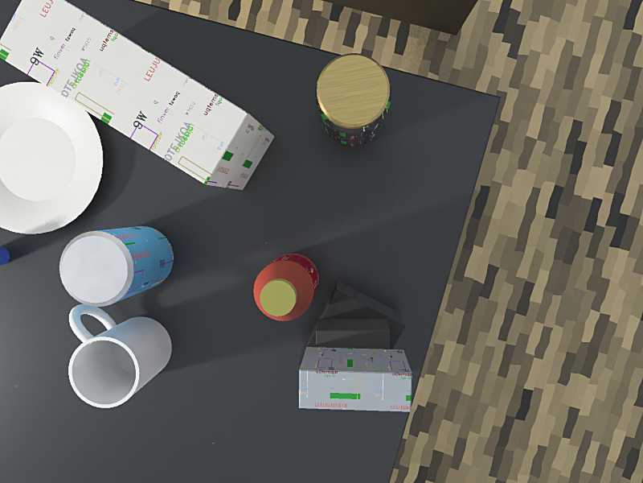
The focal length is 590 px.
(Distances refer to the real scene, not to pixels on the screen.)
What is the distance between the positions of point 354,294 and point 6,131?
15.99 inches

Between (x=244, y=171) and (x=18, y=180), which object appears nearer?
(x=244, y=171)

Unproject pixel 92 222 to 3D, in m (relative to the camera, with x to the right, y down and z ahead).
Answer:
(-0.244, -0.020, 0.630)

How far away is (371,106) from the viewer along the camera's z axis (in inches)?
18.60

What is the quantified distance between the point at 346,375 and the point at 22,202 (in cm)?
41.1

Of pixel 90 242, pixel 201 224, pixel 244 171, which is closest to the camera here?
pixel 90 242

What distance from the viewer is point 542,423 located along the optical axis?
1.391 metres

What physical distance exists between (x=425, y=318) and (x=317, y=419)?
6.25 inches

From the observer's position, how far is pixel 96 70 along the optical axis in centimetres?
46.1

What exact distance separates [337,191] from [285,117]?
0.094m

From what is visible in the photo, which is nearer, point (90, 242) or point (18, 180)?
point (90, 242)

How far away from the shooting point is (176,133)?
0.461 m

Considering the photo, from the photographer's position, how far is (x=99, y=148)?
0.607 metres

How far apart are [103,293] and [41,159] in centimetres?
20.6

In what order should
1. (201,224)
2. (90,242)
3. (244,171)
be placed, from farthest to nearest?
(201,224) → (244,171) → (90,242)

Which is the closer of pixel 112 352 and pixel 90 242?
pixel 90 242

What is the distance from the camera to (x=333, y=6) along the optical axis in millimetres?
1357

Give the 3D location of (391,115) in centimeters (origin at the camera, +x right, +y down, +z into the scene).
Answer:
(7.2, -13.0, 60.7)

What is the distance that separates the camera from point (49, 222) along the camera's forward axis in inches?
24.30

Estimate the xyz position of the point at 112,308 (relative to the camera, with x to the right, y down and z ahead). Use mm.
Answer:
(-225, 72, 635)

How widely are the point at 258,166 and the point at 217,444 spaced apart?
30.3 centimetres

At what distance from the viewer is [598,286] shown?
136.5 cm

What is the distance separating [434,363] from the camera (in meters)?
1.396
